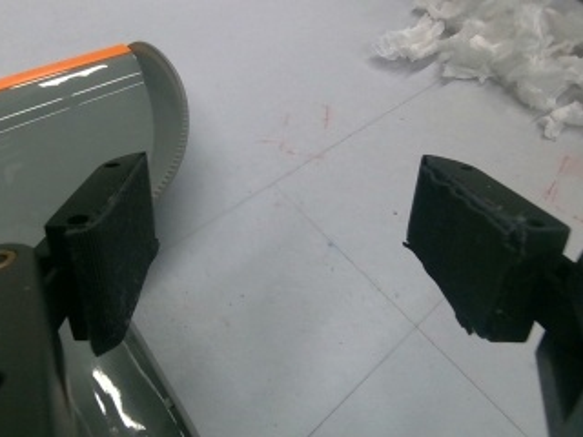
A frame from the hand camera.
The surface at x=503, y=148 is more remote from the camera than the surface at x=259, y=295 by 7.1 cm.
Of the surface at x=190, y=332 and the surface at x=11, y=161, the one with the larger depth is the surface at x=11, y=161.
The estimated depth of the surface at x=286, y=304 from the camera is 16.7 cm.
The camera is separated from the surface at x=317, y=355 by 15.7 cm.
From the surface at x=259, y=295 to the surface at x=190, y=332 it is 3.2 cm.
